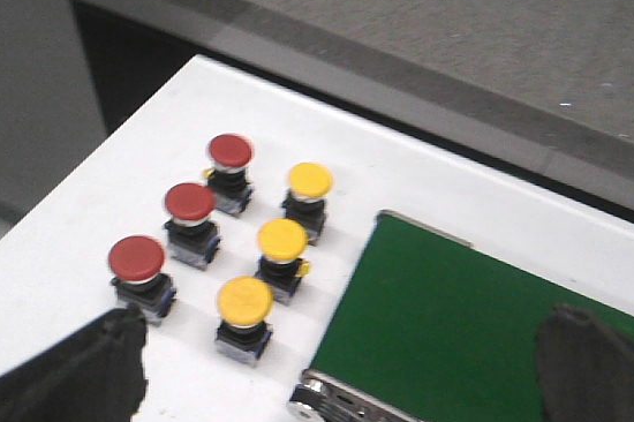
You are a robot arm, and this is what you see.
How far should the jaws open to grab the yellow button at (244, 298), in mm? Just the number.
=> 37
